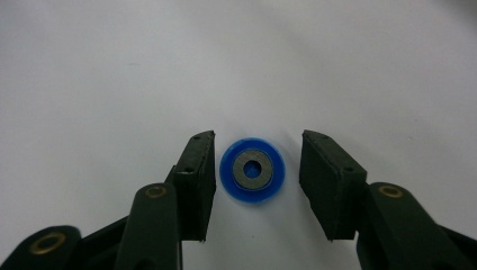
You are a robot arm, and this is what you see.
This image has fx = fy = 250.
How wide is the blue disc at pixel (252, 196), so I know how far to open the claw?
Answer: Looks like 2.9 centimetres.
